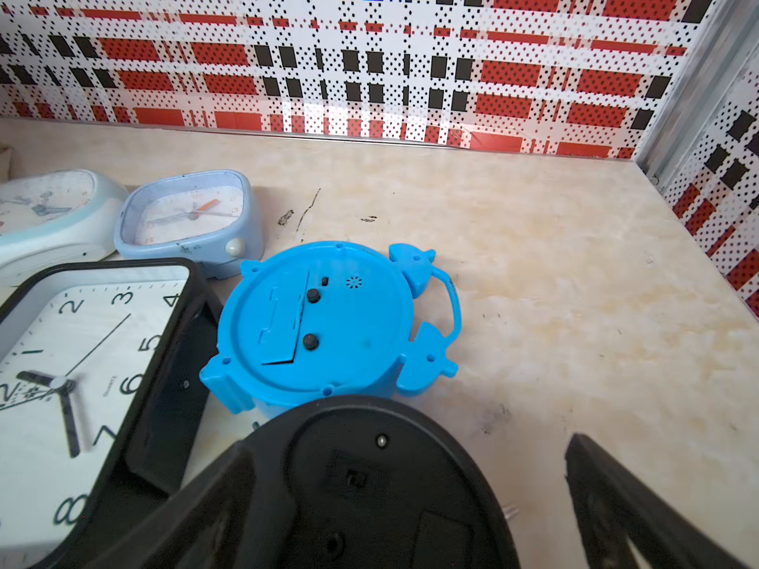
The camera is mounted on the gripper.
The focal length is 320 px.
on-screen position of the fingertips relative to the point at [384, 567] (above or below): above
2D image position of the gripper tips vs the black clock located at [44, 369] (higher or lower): lower
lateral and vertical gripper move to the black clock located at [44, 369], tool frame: left 18.5cm; down 2.3cm
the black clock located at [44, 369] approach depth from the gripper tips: 6.3cm
